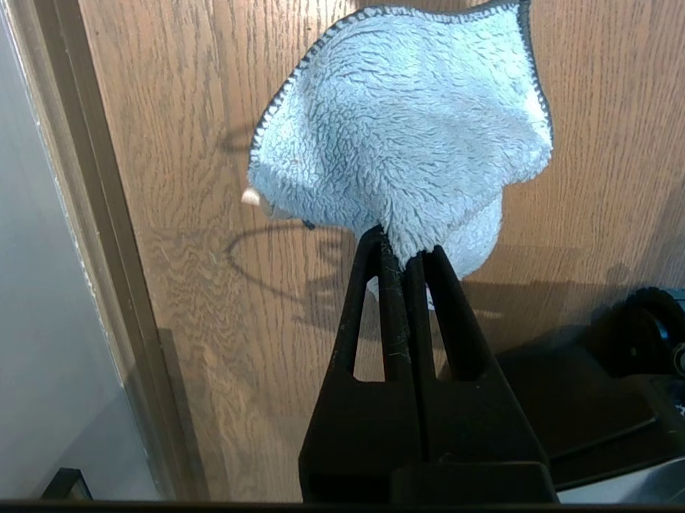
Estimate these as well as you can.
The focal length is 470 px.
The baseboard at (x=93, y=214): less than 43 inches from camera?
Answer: Yes.
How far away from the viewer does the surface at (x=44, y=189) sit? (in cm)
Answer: 40.5 centimetres, roughly.
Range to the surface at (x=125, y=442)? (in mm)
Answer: Roughly 572 millimetres from the viewpoint.
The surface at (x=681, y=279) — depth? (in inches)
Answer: Approximately 20.5 inches.
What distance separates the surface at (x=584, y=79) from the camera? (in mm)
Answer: Looks like 420 millimetres.
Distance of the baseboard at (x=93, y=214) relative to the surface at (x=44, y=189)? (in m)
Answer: Straight line: 0.051 metres.
